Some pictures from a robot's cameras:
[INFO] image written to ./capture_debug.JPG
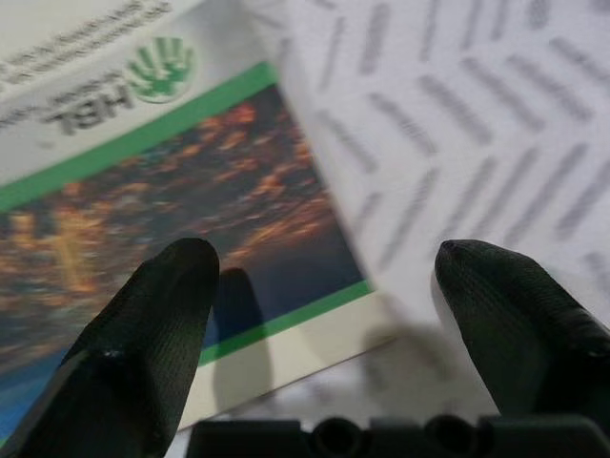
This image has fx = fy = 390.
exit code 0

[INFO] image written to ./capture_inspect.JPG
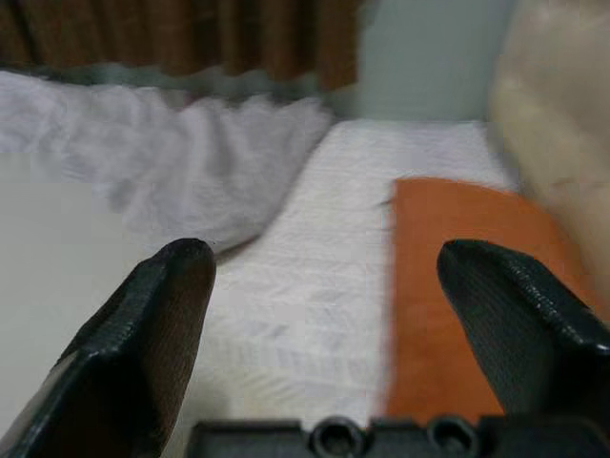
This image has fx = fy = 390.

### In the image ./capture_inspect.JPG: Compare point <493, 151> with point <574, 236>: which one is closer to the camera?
Point <574, 236> is closer to the camera.

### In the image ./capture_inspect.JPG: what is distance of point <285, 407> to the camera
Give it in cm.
Maybe 40.8 cm.

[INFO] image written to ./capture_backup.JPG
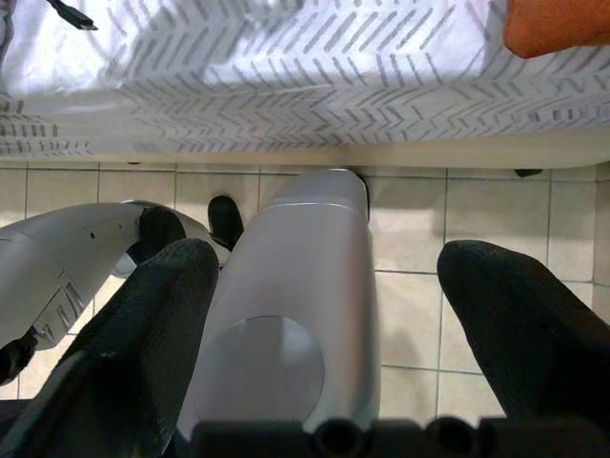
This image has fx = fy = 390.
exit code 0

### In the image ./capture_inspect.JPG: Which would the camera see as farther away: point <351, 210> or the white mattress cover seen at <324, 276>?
Point <351, 210> is further.

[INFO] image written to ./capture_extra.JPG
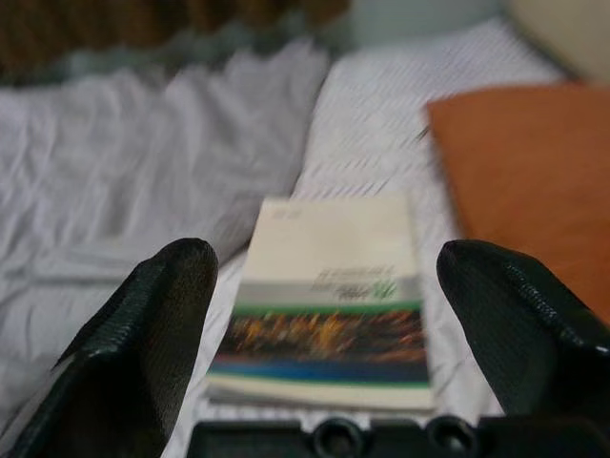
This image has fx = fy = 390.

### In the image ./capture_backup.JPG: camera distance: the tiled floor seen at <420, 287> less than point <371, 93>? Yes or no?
no

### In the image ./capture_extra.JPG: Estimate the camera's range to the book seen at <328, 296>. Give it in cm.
42.2 cm or so.

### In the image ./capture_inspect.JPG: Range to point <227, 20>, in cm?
94.3 cm or so.

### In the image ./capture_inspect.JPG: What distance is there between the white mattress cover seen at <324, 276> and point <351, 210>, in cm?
19.2 cm

